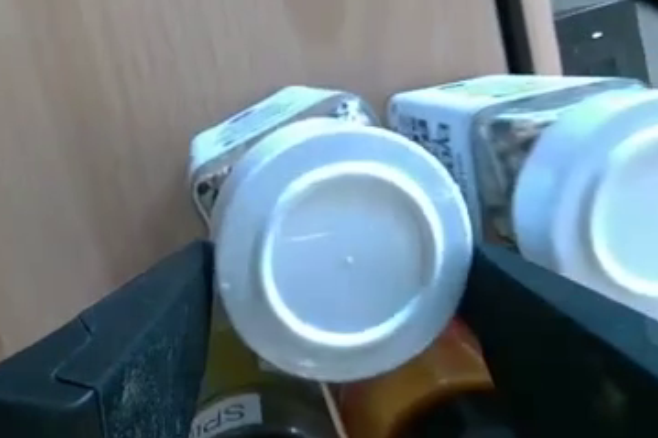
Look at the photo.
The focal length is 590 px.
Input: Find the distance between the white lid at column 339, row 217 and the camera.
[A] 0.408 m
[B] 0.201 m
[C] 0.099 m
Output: [C] 0.099 m
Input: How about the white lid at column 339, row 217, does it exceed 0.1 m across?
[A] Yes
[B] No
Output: [B] No
